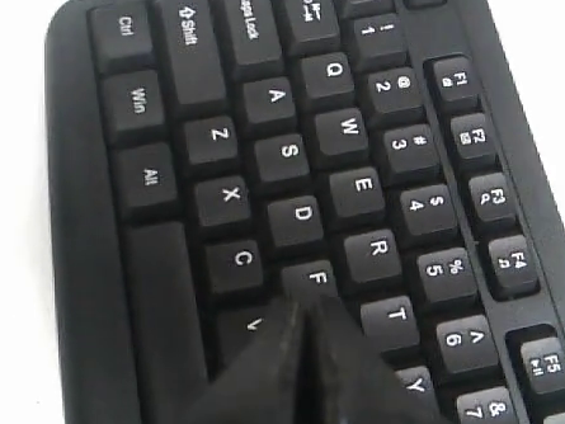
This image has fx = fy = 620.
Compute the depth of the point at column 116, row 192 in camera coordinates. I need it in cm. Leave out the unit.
18.1
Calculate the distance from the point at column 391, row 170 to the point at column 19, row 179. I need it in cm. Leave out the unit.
11.6
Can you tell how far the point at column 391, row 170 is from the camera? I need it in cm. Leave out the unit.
18.1
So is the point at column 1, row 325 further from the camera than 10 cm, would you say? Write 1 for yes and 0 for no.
1
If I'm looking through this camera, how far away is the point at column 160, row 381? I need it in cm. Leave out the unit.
16.6
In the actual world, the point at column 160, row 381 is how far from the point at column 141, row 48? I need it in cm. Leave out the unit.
9.7
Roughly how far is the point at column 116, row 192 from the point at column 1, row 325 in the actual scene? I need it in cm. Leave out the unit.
5.3
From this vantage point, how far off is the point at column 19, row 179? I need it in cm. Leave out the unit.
20.0
